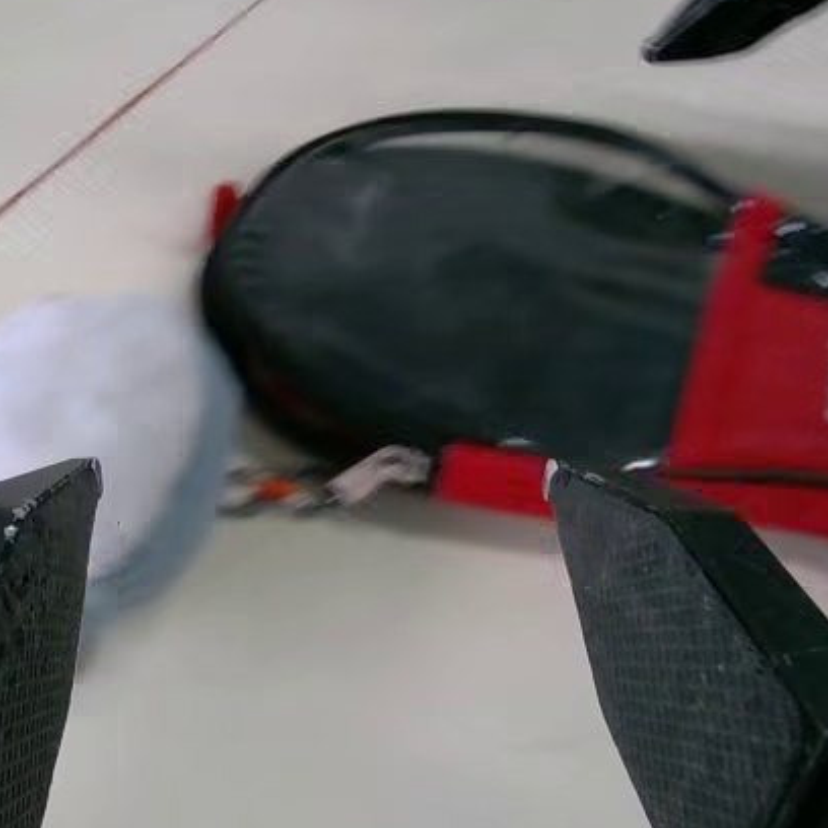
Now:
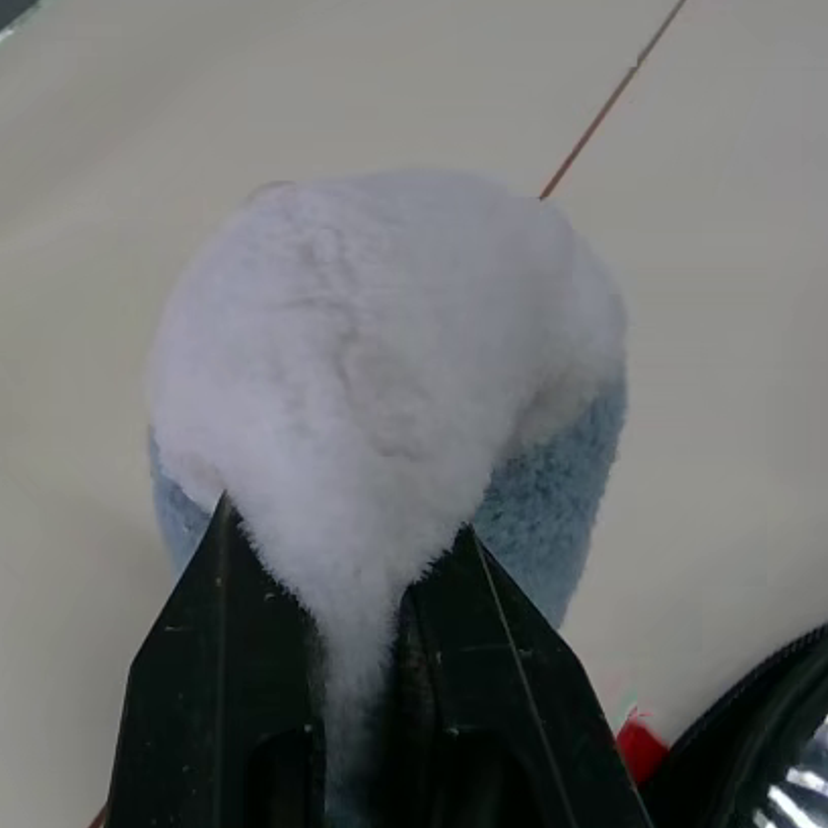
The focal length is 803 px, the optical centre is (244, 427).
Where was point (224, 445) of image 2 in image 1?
moved
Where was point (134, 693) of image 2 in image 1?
on the gripper
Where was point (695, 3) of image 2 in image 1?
out of view
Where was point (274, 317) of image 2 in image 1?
moved
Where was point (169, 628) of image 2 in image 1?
on the gripper
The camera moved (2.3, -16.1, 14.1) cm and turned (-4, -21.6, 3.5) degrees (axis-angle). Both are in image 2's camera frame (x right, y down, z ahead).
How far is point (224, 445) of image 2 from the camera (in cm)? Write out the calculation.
Match in image 1: it moved, so can't triangulate
Depth by eye ≈ 7.0 cm
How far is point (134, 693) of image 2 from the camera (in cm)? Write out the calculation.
Match in image 1: it moves with the camera, so can't triangulate
Depth by eye ≈ 5.9 cm
